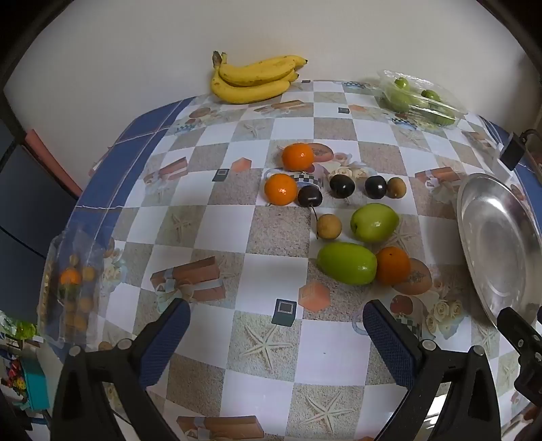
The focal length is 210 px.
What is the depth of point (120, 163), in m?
0.373
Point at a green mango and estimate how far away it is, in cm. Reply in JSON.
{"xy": [351, 264], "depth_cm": 16.9}
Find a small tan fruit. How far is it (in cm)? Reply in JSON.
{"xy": [328, 225], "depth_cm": 19.9}
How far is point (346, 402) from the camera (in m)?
0.138
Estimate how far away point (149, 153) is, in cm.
35.3
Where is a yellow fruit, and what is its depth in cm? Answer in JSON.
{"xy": [254, 74], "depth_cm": 32.0}
